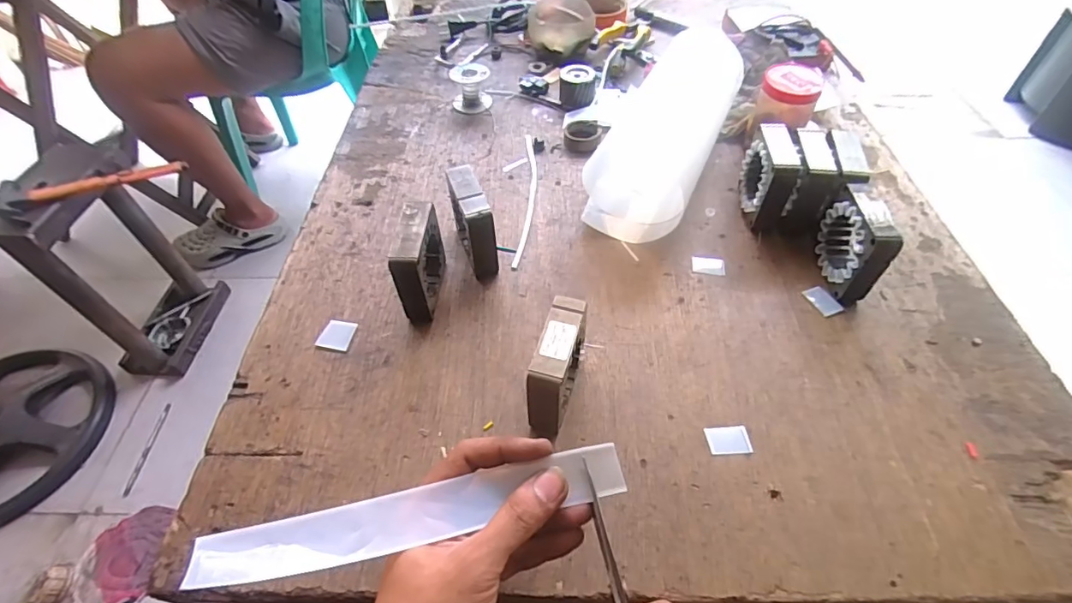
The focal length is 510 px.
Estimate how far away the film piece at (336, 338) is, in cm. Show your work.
Edge pixels: (318, 336), (351, 343)
Real size ≈ 2.8 cm
Size in pixels = sqrt((351 - 318)^2 + (343 - 336)^2) = 34 px
Distance = focal length * real size / size in pixels = 510 * 2.8 / 34 = 42.0 cm
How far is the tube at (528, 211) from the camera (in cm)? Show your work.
Edge pixels: (532, 137), (517, 269)
Real size ≈ 14.0 cm
Size in pixels = sqrt((532 - 517)^2 + (269 - 137)^2) = 133 px
Distance = focal length * real size / size in pixels = 510 * 14.0 / 133 = 53.7 cm
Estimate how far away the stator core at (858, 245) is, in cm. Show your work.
Edge pixels: (886, 203), (822, 277)
Real size ≈ 8.3 cm
Size in pixels = sqrt((886 - 822)^2 + (277 - 203)^2) = 98 px
Distance = focal length * real size / size in pixels = 510 * 8.3 / 98 = 43.2 cm
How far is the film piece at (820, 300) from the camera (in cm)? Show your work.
Edge pixels: (809, 288), (836, 314)
Real size ≈ 3.2 cm
Size in pixels = sqrt((836 - 809)^2 + (314 - 288)^2) = 37 px
Distance = focal length * real size / size in pixels = 510 * 3.2 / 37 = 44.1 cm
